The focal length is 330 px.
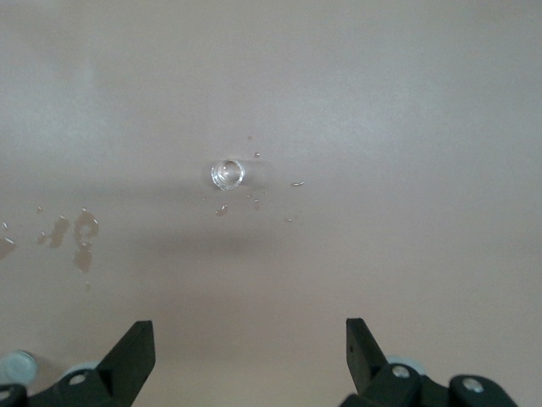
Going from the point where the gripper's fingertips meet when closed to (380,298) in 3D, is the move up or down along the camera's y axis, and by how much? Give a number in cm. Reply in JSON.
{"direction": "down", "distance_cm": 11.7}

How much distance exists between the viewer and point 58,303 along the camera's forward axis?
2.095ft

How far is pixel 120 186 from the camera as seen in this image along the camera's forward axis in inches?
23.53

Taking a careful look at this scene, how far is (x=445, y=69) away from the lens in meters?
0.552

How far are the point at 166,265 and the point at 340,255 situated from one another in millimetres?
327

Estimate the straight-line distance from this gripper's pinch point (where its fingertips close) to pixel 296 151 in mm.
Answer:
446

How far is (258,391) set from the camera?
0.657 metres

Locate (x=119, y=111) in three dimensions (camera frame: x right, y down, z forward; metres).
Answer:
(-0.270, -0.165, 0.575)

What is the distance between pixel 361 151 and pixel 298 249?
0.688 feet

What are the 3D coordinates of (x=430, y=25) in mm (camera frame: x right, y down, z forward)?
(263, -298, 541)

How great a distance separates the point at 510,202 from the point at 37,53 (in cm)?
87.4

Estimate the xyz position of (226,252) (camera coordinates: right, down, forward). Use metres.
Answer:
(-0.086, 0.089, 0.612)

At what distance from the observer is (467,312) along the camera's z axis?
2.023ft

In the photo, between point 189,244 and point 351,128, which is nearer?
point 351,128

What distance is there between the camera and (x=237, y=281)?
62.1 centimetres

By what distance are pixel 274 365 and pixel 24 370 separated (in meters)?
0.492

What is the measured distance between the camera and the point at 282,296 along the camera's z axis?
2.045 feet

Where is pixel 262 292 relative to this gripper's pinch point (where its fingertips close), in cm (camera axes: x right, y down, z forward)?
(-0.8, 10.8, 45.9)

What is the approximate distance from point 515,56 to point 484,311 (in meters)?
0.457

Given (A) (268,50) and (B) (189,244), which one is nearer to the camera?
(A) (268,50)

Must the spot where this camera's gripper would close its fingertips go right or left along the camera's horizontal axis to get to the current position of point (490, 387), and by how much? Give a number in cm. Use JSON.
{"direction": "right", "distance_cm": 7.3}

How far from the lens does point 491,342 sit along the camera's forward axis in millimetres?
625

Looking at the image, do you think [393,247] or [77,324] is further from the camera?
[77,324]

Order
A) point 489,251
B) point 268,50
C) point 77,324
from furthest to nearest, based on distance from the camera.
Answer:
point 77,324 → point 489,251 → point 268,50

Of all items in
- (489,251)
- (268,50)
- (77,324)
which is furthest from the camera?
(77,324)

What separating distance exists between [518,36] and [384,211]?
1.191 ft

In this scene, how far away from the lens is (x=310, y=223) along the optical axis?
1.965 ft
